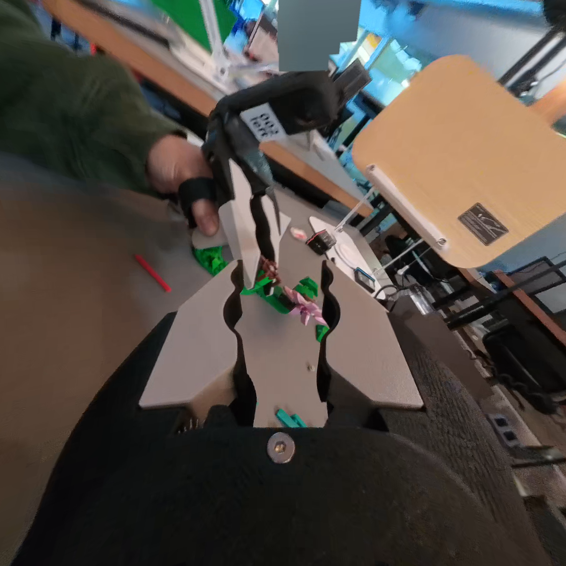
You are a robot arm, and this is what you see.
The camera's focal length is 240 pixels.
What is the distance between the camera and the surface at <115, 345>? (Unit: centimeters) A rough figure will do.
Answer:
The depth is 18 cm.
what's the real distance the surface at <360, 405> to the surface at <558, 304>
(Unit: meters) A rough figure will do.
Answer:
That's roughly 3.93 m.
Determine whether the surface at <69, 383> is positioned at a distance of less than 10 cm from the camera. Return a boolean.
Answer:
False
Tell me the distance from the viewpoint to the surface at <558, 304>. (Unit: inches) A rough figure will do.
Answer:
I'd say 102 in.
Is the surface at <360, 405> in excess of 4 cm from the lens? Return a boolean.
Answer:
True
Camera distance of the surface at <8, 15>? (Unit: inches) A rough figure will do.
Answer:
About 7 in from the camera.
